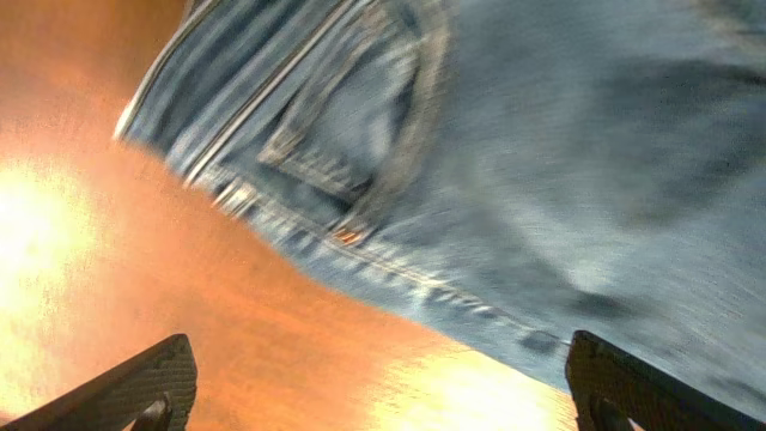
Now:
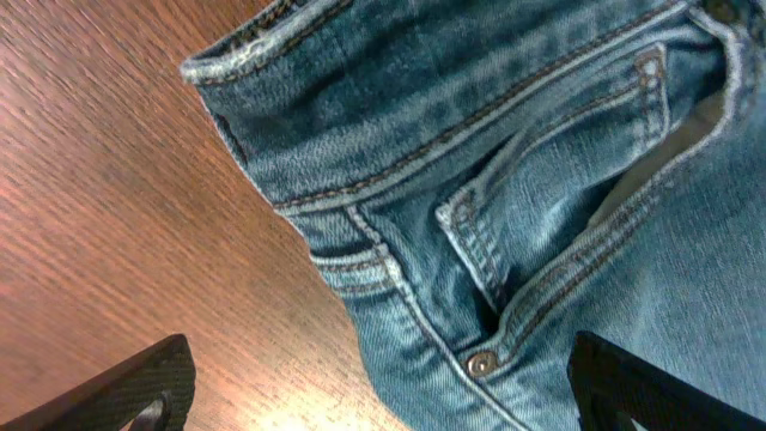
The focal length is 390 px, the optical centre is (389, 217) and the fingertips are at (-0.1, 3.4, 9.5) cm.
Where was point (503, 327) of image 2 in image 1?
[356, 210]
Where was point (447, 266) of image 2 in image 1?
[296, 184]
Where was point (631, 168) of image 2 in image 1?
[414, 79]
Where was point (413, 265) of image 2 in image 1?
[263, 185]
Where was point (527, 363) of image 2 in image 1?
[380, 229]
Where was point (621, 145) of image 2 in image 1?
[379, 74]
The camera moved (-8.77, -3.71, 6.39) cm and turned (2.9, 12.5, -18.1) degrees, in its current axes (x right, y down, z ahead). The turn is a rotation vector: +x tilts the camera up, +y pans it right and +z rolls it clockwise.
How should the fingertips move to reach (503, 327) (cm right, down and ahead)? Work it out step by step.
Same point in image 1: (356, 210)
Lens distortion: small
With the camera's turn undone = (356, 210) rotated by (-2.9, -12.5, 18.1) degrees = (270, 206)
Disparity in x = 270 − 503 = -233 px
Pixels from centre = 270 − 389 = -119 px
Depth = (focal length × move right − pixels from centre × move ahead) ÷ disparity = (390 × (-8.77) − (-119) × 6.39) ÷ (-233) = (-3420.3 − (-760.41)) ÷ (-233) = -2659.89 ÷ (-233) = 11.4 cm
Right of the camera = (x − centre x) × depth ÷ focal length = (503 − 389) × 11.4 ÷ 390 = 3.3 cm
Down from the camera = (y − centre y) × depth ÷ focal length = (327 − 217) × 11.4 ÷ 390 = 3.2 cm
From the fingertips = (right, down, depth) − fingertips = (3.3, 3.2, 11.4) − (-0.1, 3.4, 9.5) = (3.4, -0.2, 1.9) cm
Between the fingers? no
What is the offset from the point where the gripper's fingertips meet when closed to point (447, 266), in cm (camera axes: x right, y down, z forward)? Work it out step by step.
Same point in image 1: (296, 184)
Lens distortion: small
With the camera's turn undone = (296, 184) rotated by (-2.9, -12.5, 18.1) degrees = (215, 159)
Disparity in x = 215 − 447 = -232 px
Pixels from centre = 215 − 389 = -174 px
Depth = (focal length × move right − pixels from centre × move ahead) ÷ disparity = (390 × (-8.77) − (-174) × 6.39) ÷ (-232) = (-3420.3 − (-1111.86)) ÷ (-232) = -2308.44 ÷ (-232) = 10.0 cm
Right of the camera = (x − centre x) × depth ÷ focal length = (447 − 389) × 10.0 ÷ 390 = 1.5 cm
Down from the camera = (y − centre y) × depth ÷ focal length = (266 − 217) × 10.0 ÷ 390 = 1.3 cm
From the fingertips = (right, down, depth) − fingertips = (1.5, 1.3, 10.0) − (-0.1, 3.4, 9.5) = (1.6, -2.1, 0.5) cm
Between the fingers? maybe
